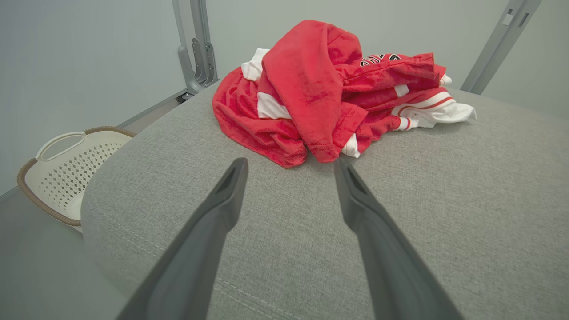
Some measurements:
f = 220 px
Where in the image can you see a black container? no black container in this image
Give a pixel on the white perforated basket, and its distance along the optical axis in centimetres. column 67, row 164, 52.8 centimetres
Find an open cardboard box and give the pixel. not found
